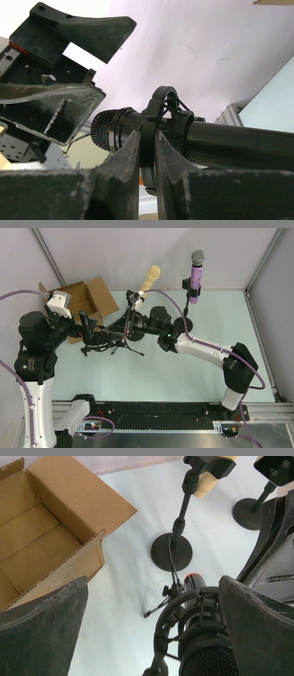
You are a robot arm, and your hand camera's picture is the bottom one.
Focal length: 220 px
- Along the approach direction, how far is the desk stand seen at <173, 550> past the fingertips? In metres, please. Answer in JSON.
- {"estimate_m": 0.29}
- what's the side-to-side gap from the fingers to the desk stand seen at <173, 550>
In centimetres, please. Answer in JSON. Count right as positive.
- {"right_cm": 5}
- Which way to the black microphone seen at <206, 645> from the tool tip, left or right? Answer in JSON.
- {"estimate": "right"}
